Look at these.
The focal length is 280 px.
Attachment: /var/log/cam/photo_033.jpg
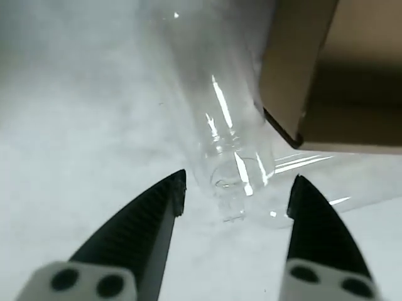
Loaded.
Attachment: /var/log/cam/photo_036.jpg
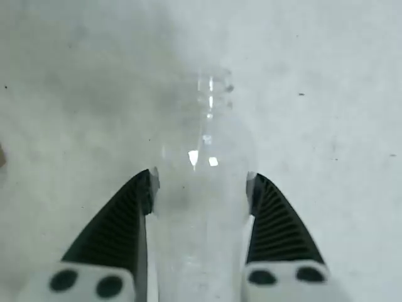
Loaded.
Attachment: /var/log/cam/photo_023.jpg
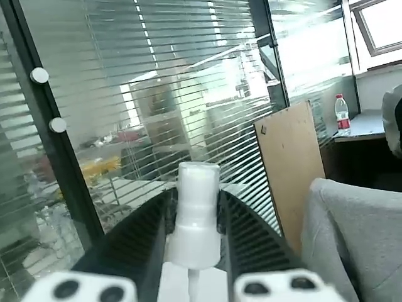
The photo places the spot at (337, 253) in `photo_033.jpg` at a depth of 8.3 cm.
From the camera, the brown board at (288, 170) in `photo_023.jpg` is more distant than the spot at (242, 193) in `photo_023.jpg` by 16.3 cm.
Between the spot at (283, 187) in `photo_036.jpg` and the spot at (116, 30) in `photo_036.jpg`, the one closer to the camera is the spot at (116, 30) in `photo_036.jpg`.
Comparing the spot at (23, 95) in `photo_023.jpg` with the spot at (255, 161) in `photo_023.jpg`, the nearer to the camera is the spot at (23, 95) in `photo_023.jpg`.
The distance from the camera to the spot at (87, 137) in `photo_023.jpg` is 64.5 cm.
